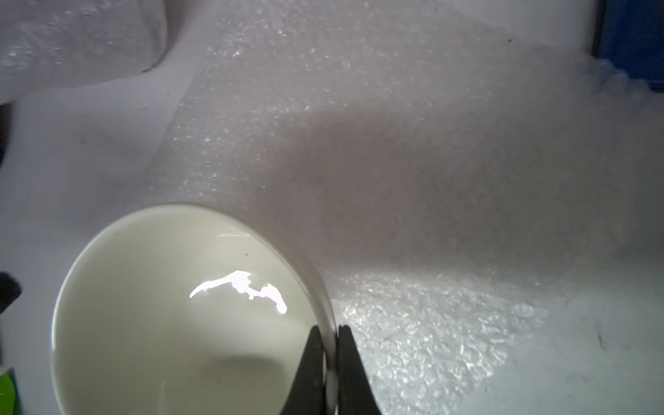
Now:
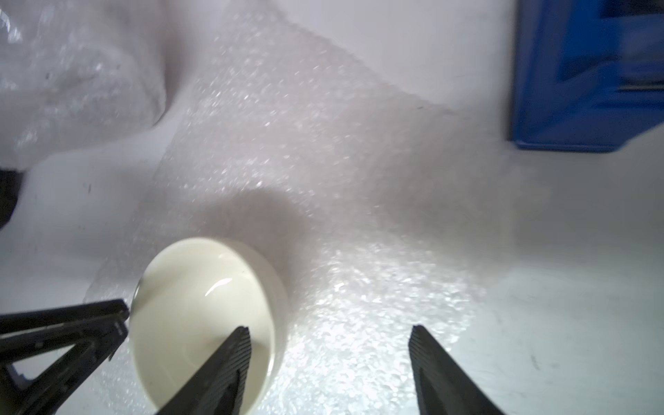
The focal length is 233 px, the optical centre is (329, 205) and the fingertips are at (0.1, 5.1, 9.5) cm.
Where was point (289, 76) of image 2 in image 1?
[335, 5]
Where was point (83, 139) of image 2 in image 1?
[73, 71]
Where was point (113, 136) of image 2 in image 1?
[106, 72]
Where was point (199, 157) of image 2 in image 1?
[223, 104]
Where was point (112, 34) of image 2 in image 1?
out of view
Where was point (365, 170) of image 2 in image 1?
[431, 120]
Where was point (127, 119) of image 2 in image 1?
[121, 50]
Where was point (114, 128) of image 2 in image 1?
[107, 61]
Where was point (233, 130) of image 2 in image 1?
[265, 72]
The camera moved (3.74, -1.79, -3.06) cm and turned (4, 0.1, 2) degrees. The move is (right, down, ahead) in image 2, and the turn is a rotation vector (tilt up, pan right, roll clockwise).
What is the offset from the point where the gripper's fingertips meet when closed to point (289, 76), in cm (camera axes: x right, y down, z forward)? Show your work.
Same point in image 1: (335, 5)
Lens distortion: small
Corrected for the turn = (335, 5) rotated by (-4, -0.1, -2) degrees = (328, 32)
Disparity in y = 32 − 76 = -44 px
Pixels from centre = 32 − 205 = -173 px
Depth = (focal length × move down − pixels from centre × move ahead) / disparity = (233 × (-1.79) − (-173) × (-3.06)) / (-44) = (-417.07 − 529.38) / (-44) = -946.45 / (-44) = 21.5 cm
Right of the camera ≈ -3.7 cm
Down from the camera ≈ -11.2 cm
From the fingertips = (right, down, depth) − fingertips = (-3.7, -11.2, 21.5) − (0.1, 5.1, 9.5) = (-3.8, -16.3, 12.0) cm
Between the fingers? no
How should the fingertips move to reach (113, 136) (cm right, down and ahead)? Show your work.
Same point in image 1: (106, 72)
Lens distortion: small, but non-square pixels can throw off triangulation
Estimated depth ≈ 22.1 cm
Right of the camera ≈ -20.5 cm
Down from the camera ≈ -6.2 cm
From the fingertips = (right, down, depth) − fingertips = (-20.5, -6.2, 22.1) − (0.1, 5.1, 9.5) = (-20.6, -11.3, 12.6) cm
Between the fingers? no
